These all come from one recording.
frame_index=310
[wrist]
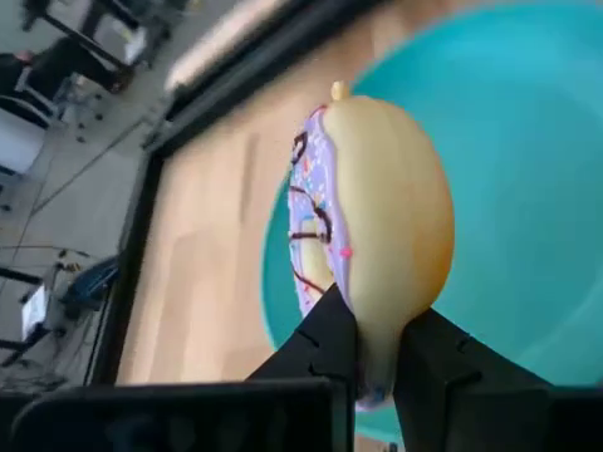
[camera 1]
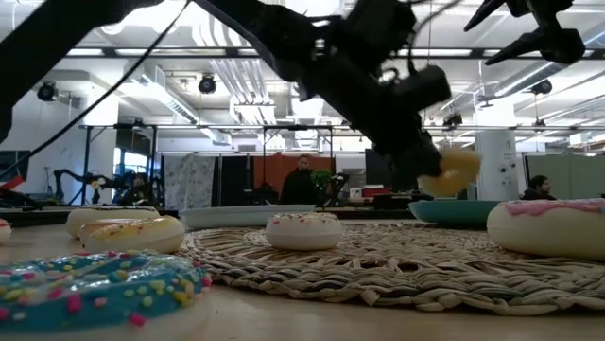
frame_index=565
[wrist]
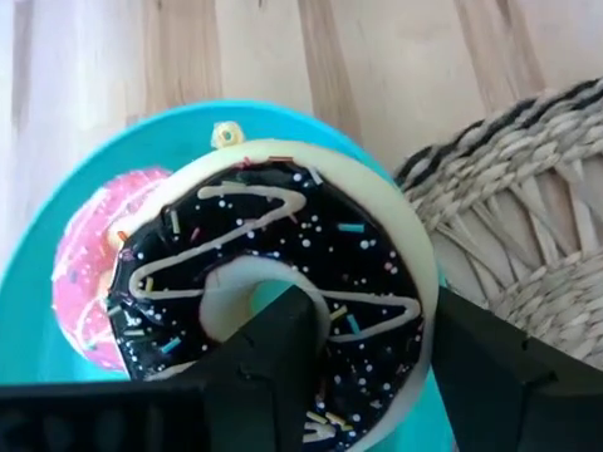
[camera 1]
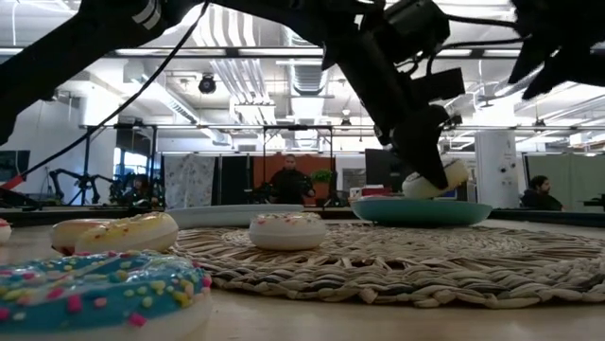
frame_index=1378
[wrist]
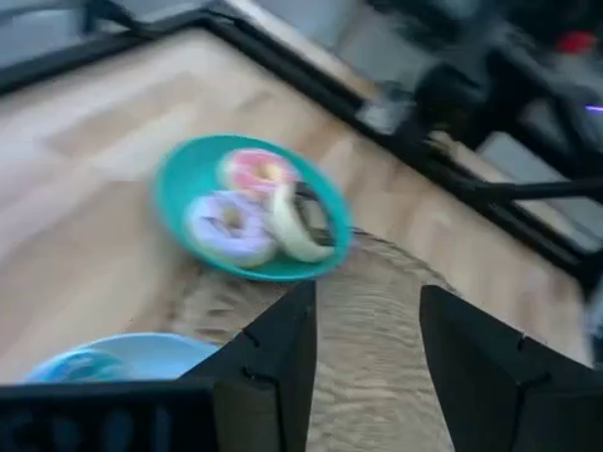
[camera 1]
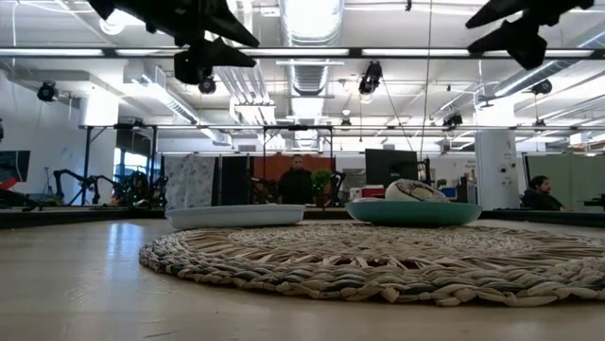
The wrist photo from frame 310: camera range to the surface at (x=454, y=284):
0.17 metres
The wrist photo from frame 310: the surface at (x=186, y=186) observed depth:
0.40 metres
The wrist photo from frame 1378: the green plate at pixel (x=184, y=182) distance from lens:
0.40 metres
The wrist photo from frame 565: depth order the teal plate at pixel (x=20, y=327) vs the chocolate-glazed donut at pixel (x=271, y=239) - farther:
The teal plate
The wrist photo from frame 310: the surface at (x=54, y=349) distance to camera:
2.85 metres
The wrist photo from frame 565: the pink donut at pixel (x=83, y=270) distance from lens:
0.17 metres
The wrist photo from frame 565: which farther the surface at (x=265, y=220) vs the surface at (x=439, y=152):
The surface at (x=439, y=152)
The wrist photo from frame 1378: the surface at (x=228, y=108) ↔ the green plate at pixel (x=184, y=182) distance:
0.15 metres
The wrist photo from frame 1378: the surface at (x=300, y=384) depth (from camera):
0.08 metres
